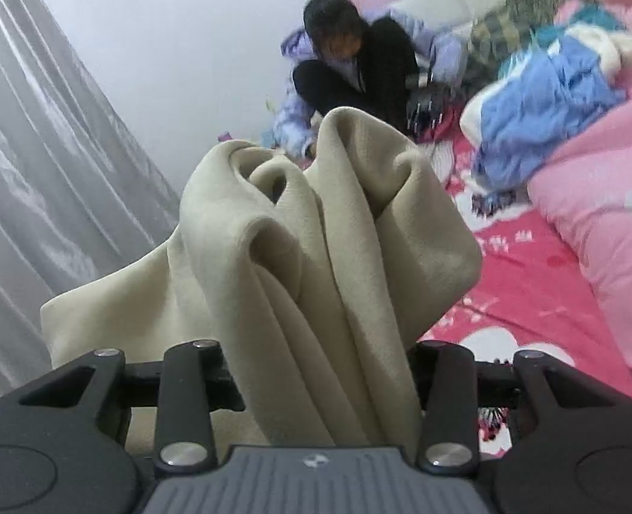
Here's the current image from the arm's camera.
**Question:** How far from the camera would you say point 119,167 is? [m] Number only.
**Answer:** 1.99

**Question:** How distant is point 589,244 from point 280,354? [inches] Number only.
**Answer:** 23

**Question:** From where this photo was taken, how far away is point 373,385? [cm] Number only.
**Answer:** 9

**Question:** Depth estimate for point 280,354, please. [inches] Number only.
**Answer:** 3

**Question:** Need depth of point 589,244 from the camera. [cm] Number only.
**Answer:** 52

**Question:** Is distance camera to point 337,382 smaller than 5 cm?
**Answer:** No.

